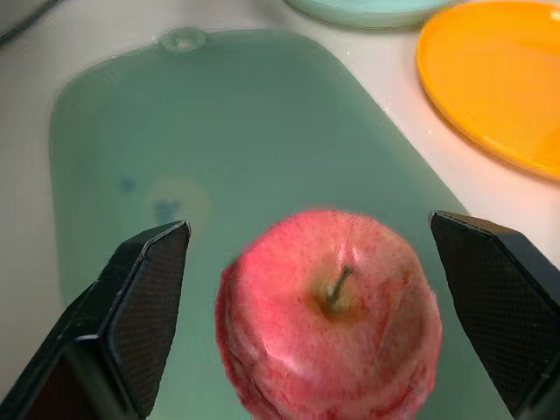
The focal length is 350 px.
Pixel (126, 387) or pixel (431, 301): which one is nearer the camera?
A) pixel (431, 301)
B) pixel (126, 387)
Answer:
B
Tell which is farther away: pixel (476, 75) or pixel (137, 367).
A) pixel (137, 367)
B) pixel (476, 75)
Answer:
B
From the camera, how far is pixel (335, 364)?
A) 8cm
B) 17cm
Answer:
A
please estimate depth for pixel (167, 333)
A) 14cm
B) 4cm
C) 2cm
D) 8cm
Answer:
D
